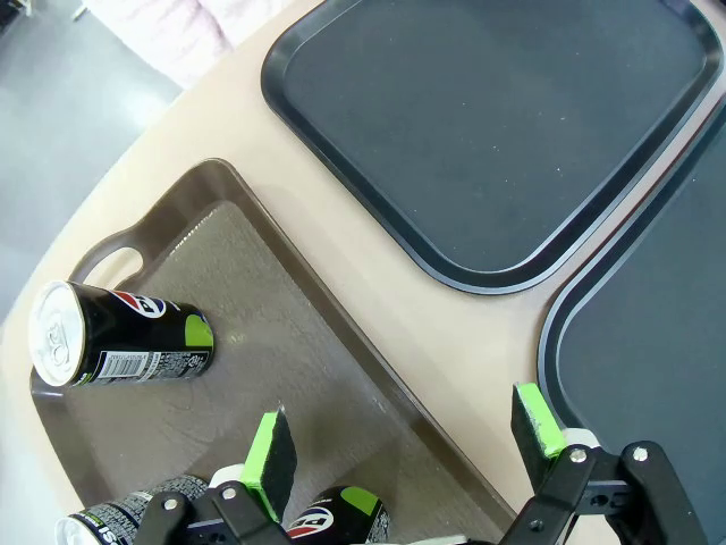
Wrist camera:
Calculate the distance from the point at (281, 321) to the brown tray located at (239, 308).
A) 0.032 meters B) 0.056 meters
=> A
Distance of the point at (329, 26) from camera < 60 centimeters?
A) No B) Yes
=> B
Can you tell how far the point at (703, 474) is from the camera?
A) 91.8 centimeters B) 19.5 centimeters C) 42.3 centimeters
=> B
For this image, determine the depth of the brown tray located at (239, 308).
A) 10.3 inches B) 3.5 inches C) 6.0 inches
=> A
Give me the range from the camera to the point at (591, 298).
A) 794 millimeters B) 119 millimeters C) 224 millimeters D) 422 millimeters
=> C
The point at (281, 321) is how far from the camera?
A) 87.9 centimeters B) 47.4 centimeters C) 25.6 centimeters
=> C
